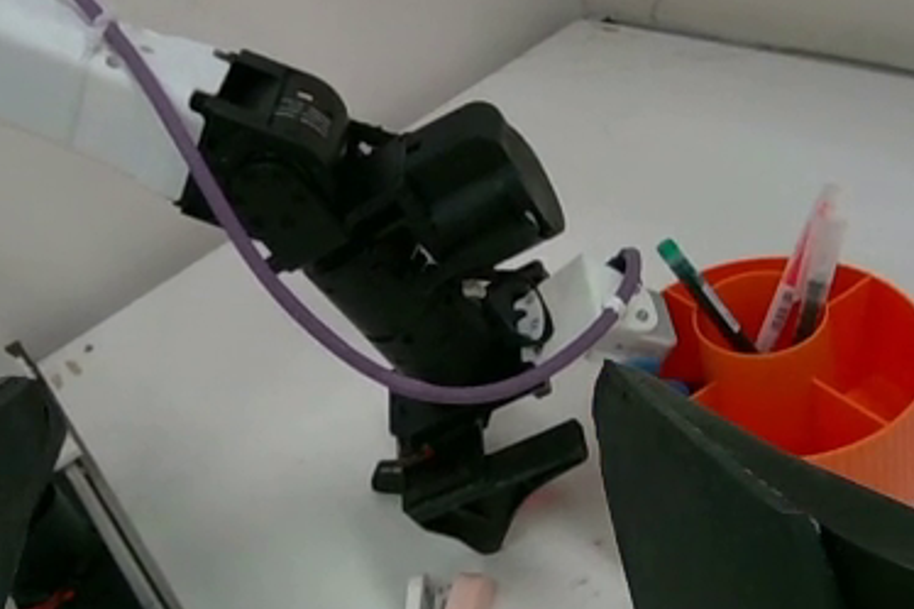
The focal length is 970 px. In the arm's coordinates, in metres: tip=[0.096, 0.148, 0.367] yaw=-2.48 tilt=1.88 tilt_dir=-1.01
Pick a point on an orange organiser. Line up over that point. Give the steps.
Orange organiser: at (844, 399)
Where the gripper would land: below the picture
Gap right in the picture ≈ 0.154 m
Gap up in the picture ≈ 0.222 m
Picture right, in the arm's axes = (cos(yaw), sin(yaw)) = (cos(-2.48), sin(-2.48)) = (-0.789, -0.614)
Picture up, in the arm's axes = (-sin(yaw), cos(yaw)) = (0.614, -0.789)
Move = gap right × picture right + gap up × picture up = 0.154 × (-0.789, -0.614) + 0.222 × (0.614, -0.789) = (0.015, -0.270) m
New position = tip + move = (0.096, 0.148) + (0.015, -0.270) = (0.111, -0.122) m
Distance to move = √(0.015² + (-0.270)²) = 0.270 m
Lined up before moving (within 0.02 m)? 0.270 ≥ 0.02, so no
